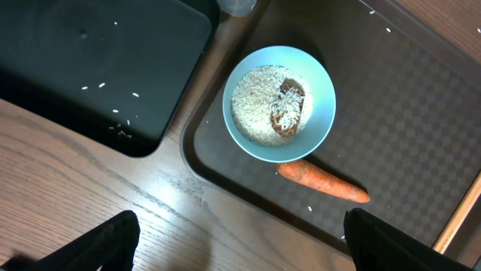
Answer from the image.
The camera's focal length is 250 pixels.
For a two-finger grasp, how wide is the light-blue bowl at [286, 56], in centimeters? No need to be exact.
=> I'd say 12 cm.
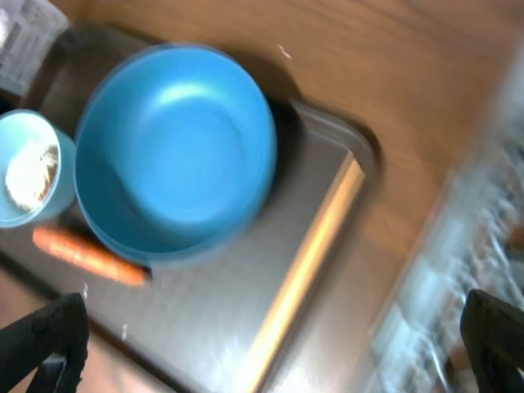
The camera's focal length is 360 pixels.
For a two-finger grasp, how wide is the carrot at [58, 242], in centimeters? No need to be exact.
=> I'd say 3 cm.
